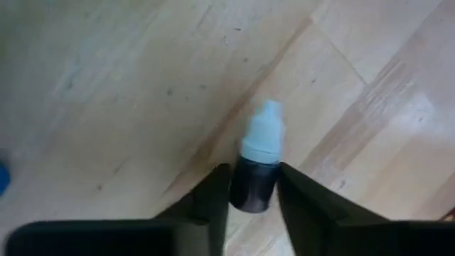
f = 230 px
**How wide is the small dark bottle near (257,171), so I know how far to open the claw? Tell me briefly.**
I'd put it at 0.015 m.

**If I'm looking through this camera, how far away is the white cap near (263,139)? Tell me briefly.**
The depth is 0.084 m.

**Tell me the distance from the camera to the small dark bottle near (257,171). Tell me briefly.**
Its depth is about 0.086 m.

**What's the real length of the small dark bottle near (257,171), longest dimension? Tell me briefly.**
I'd say 0.043 m.

